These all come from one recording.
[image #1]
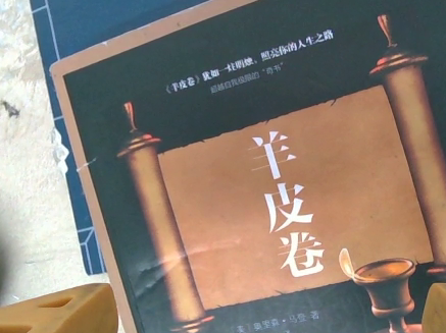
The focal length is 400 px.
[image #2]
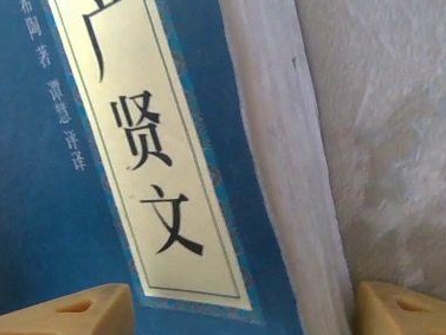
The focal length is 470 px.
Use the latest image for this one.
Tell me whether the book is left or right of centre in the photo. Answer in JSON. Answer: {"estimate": "left"}
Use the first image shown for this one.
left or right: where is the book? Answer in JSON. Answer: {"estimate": "right"}
